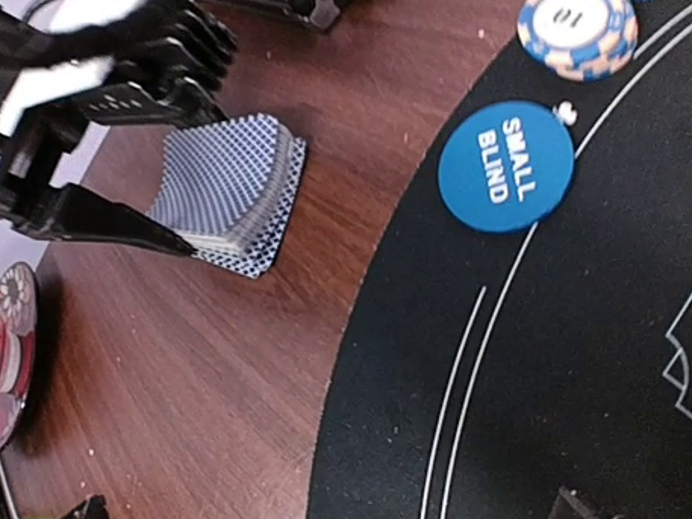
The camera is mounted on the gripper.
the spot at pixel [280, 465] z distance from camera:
7.3 inches
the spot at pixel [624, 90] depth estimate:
5.9 inches
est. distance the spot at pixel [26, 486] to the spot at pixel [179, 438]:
7.5 inches
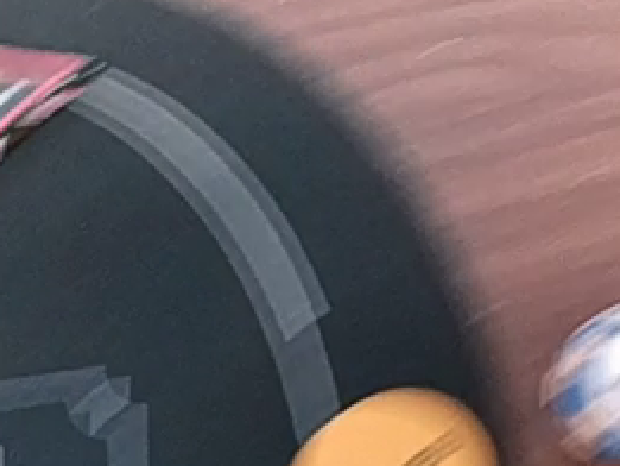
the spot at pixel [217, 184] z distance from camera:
10.2 inches
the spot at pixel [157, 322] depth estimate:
9.5 inches
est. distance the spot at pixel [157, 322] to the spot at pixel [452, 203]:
3.8 inches
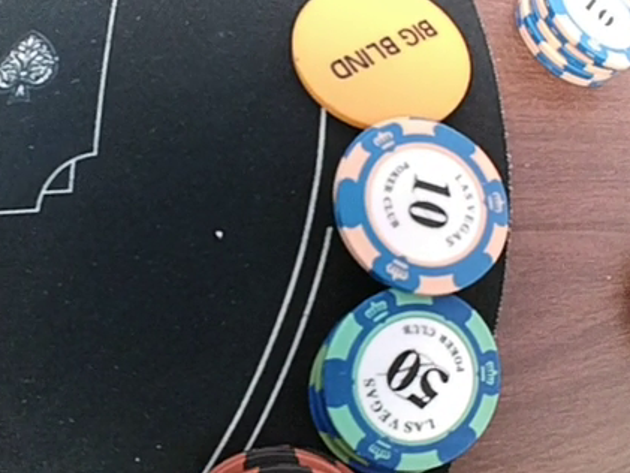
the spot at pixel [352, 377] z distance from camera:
3.9 inches
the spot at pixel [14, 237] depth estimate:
4.2 inches
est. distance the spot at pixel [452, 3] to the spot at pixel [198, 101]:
3.3 inches
